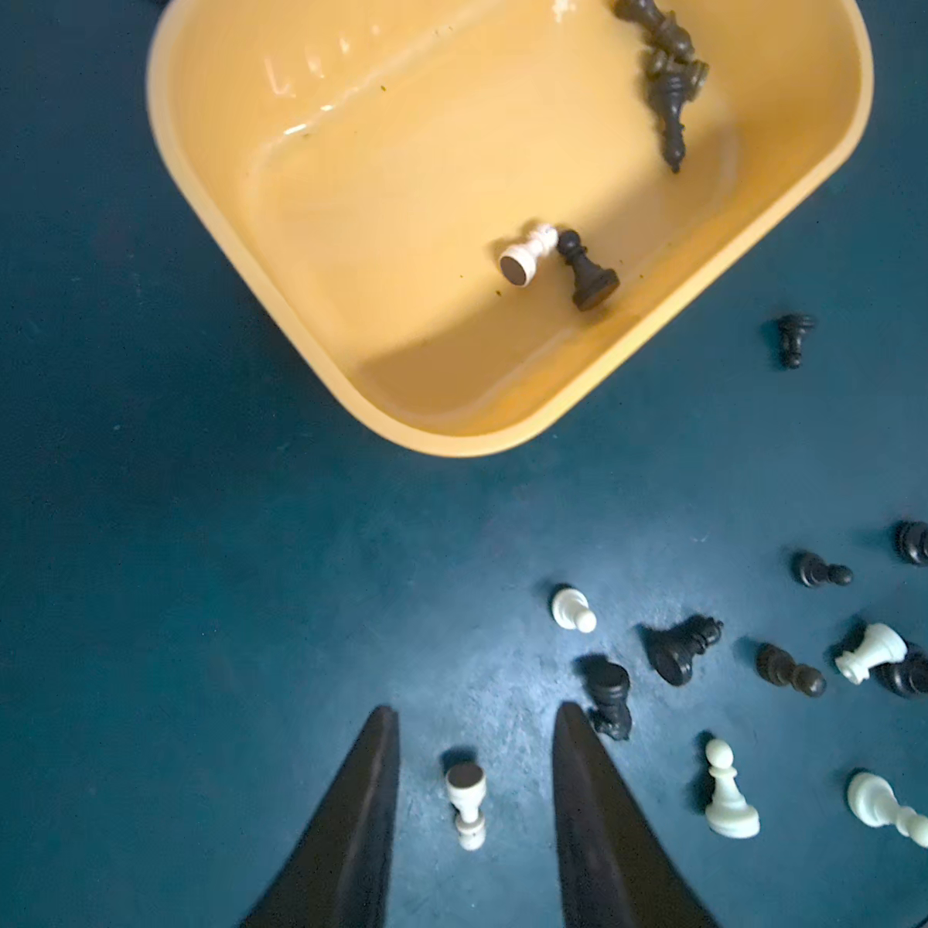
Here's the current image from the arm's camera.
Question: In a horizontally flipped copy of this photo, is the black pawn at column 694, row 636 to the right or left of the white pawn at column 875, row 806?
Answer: right

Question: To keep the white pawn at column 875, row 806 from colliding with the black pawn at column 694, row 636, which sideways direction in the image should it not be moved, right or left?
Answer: left

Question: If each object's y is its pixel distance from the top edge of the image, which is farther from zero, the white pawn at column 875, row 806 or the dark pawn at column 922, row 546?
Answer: the white pawn

